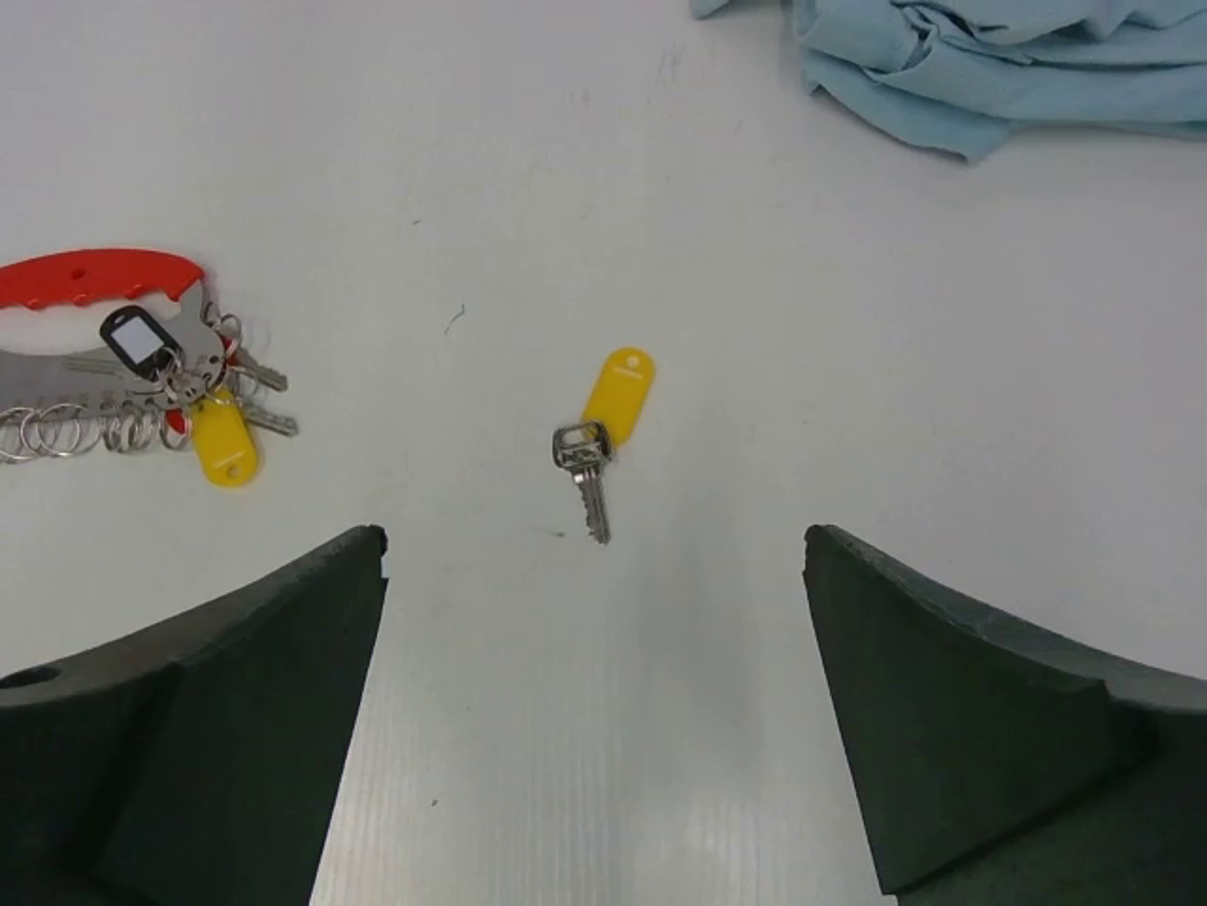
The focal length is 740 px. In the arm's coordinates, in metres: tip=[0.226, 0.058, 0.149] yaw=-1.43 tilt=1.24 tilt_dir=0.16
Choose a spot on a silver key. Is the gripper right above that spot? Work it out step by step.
Silver key: at (579, 444)
Going straight down, the gripper lands at: (612, 627)
Gap right in the image ~ -0.014 m
Gap up in the image ~ 0.074 m
Image right, in the arm's axes = (cos(yaw), sin(yaw)) = (cos(-1.43), sin(-1.43)) = (0.140, -0.990)
Image up, in the arm's axes = (-sin(yaw), cos(yaw)) = (0.990, 0.140)
Move = gap right * image right + gap up * image up = -0.014 * (0.140, -0.990) + 0.074 * (0.990, 0.140) = (0.071, 0.024) m
New position = tip + move = (0.226, 0.058) + (0.071, 0.024) = (0.297, 0.082) m
Distance to move = sqrt(0.071**2 + 0.024**2) = 0.075 m
Lined up (within 0.02 m)? 0.075 >= 0.02, so no
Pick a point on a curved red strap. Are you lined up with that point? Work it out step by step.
Curved red strap: at (82, 278)
Going straight down, the gripper lands at: (612, 627)
Gap right in the image ~ -0.245 m
Gap up in the image ~ 0.158 m
Image right, in the arm's axes = (cos(yaw), sin(yaw)) = (cos(-1.43), sin(-1.43)) = (0.140, -0.990)
Image up, in the arm's axes = (-sin(yaw), cos(yaw)) = (0.990, 0.140)
Move = gap right * image right + gap up * image up = -0.245 * (0.140, -0.990) + 0.158 * (0.990, 0.140) = (0.122, 0.265) m
New position = tip + move = (0.226, 0.058) + (0.122, 0.265) = (0.348, 0.323) m
Distance to move = sqrt(0.122**2 + 0.265**2) = 0.292 m
Lined up (within 0.02 m)? 0.292 >= 0.02, so no
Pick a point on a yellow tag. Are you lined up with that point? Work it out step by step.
Yellow tag: at (623, 385)
Going straight down, the gripper lands at: (612, 627)
Gap right in the image ~ 0.005 m
Gap up in the image ~ 0.100 m
Image right, in the arm's axes = (cos(yaw), sin(yaw)) = (cos(-1.43), sin(-1.43)) = (0.140, -0.990)
Image up, in the arm's axes = (-sin(yaw), cos(yaw)) = (0.990, 0.140)
Move = gap right * image right + gap up * image up = 0.005 * (0.140, -0.990) + 0.100 * (0.990, 0.140) = (0.100, 0.009) m
New position = tip + move = (0.226, 0.058) + (0.100, 0.009) = (0.326, 0.067) m
Distance to move = sqrt(0.100**2 + 0.009**2) = 0.100 m
Lined up (within 0.02 m)? 0.100 >= 0.02, so no
